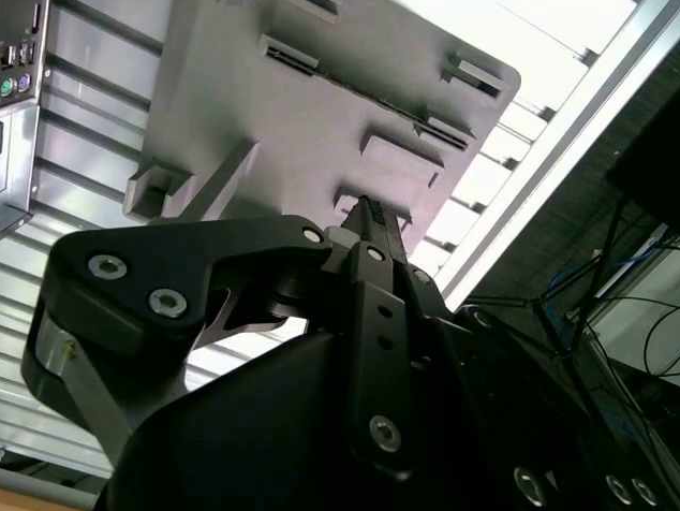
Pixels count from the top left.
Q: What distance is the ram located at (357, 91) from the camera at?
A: Approximately 10.6 inches.
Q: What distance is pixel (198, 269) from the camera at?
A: Approximately 3.4 inches.
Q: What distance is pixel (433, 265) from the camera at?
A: Approximately 13.9 inches.
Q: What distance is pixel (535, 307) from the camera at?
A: Approximately 48.8 inches.
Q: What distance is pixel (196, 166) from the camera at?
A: Approximately 12.1 inches.
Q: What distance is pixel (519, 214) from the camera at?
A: Approximately 12.7 inches.
